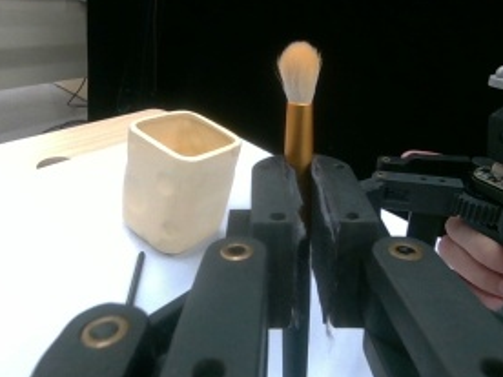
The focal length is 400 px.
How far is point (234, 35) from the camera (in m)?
1.23
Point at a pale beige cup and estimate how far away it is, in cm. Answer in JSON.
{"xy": [197, 186], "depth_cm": 33.7}
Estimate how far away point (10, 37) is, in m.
1.42
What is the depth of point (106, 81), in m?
1.40
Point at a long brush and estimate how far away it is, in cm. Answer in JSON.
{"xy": [299, 62], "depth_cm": 9.1}
